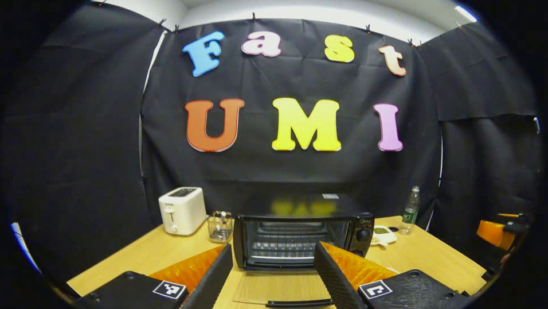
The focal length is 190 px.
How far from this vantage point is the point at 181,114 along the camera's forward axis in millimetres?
807

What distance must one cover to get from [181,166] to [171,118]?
11.01 inches

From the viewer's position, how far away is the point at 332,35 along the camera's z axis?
84.0 centimetres

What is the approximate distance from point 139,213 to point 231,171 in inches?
22.25

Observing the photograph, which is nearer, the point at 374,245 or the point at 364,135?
the point at 374,245

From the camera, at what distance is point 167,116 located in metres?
0.79

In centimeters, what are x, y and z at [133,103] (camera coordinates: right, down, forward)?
(-70.7, -31.1, 68.9)

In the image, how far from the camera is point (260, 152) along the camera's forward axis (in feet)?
2.68

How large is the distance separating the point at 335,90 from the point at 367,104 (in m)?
0.18

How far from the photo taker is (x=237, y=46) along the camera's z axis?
32.41 inches

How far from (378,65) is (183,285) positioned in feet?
3.94

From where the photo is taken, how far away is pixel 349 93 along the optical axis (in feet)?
2.75

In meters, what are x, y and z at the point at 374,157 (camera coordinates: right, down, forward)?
(0.484, 0.010, 0.795)

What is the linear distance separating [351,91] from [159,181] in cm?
111.8

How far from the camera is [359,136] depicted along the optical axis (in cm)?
81.3

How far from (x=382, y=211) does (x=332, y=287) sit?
3.052 feet

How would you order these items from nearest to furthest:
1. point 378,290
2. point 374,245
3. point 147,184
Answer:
point 378,290
point 374,245
point 147,184

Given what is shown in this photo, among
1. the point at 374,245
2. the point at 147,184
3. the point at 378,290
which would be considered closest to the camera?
the point at 378,290

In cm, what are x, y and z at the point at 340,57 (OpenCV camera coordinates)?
(36.8, -62.4, 84.9)

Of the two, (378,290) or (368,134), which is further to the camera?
(368,134)

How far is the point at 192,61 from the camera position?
810mm

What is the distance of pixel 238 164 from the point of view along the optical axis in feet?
2.66

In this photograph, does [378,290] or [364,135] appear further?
[364,135]
